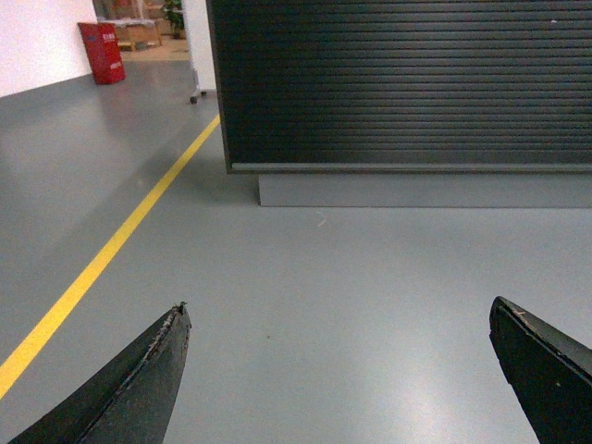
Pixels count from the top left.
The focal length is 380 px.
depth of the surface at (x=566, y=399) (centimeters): 7.4
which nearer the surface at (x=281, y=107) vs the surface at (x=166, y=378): surface at (x=166, y=378)
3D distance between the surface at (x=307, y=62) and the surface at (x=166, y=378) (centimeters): 110.7
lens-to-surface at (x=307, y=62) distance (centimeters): 106.2
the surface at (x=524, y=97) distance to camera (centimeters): 109.2
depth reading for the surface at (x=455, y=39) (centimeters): 102.0
